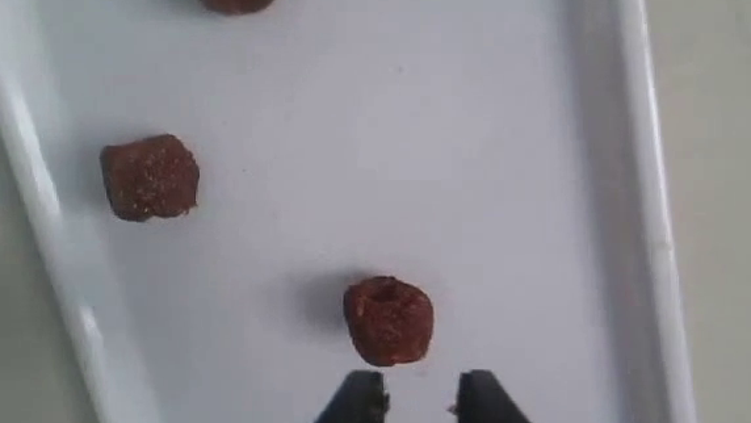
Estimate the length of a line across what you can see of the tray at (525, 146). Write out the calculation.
Real span ~ 19.8 cm
Edges: (46, 264), (676, 264)
Span in pixels = 676 - 46 = 630 px
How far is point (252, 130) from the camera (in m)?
0.194
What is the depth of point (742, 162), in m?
0.169
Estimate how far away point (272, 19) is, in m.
0.184
